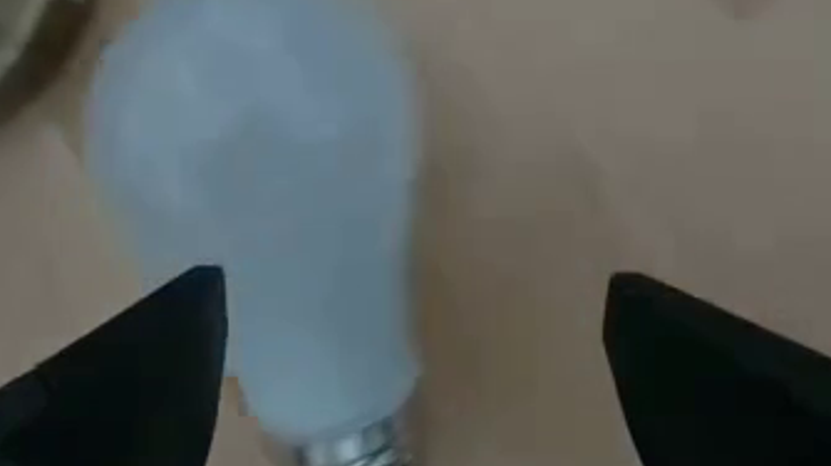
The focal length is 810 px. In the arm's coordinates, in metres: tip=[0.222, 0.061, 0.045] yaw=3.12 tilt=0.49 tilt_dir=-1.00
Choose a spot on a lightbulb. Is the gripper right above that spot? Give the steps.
Lightbulb: at (264, 199)
Where the gripper would land: (477, 256)
Error right in the image ≈ -0.041 m
Error up in the image ≈ 0.011 m
Image right, in the arm's axes = (cos(yaw), sin(yaw)) = (cos(3.12), sin(3.12)) = (-1.000, 0.022)
Image up, in the arm's axes = (-sin(yaw), cos(yaw)) = (-0.022, -1.000)
Move = error right * image right + error up * image up = -0.041 * (-1.000, 0.022) + 0.011 * (-0.022, -1.000) = (0.041, -0.012) m
Target = tip + move = (0.222, 0.061) + (0.041, -0.012) = (0.263, 0.049) m
Distance to move = sqrt(0.041^2 + (-0.012)^2) = 0.043 m
Lined up (within 0.02 m)? 0.043 >= 0.02, so no
